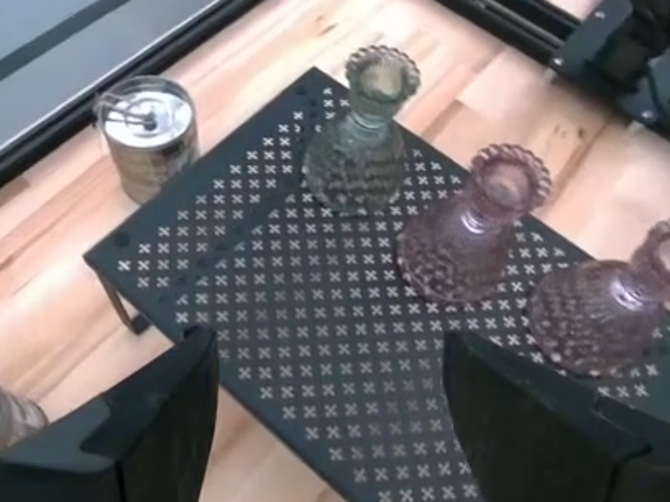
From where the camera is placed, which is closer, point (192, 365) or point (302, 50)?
point (192, 365)

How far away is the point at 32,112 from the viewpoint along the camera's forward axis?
1.567 meters

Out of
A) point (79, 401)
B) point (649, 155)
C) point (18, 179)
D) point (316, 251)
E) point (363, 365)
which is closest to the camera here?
point (363, 365)

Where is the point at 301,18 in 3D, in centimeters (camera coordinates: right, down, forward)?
(-4.1, -27.0, 62.1)

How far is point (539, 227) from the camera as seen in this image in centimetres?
36.2

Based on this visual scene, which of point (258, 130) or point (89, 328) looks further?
point (89, 328)

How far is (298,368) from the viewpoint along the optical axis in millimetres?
293

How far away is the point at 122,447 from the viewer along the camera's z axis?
0.058 m

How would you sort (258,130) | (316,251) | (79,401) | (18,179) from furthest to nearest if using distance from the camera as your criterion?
(18,179), (79,401), (258,130), (316,251)

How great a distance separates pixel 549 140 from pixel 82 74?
5.177 feet

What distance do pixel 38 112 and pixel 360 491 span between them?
5.553ft

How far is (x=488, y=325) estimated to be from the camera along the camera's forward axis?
0.324m

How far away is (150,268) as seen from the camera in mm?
307

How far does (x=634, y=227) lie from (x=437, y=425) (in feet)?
1.205

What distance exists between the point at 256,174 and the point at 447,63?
1.184ft

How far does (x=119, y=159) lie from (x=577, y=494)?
16.89 inches

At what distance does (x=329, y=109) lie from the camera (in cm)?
38.2

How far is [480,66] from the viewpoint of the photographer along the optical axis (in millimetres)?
622

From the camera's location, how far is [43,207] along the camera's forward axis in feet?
1.516

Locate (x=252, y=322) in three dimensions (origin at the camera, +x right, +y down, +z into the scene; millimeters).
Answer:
(-48, 41, 301)

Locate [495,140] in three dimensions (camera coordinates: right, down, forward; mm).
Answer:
(165, -115, 572)

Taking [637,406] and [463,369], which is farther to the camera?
[637,406]

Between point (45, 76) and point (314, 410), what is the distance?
176.7cm
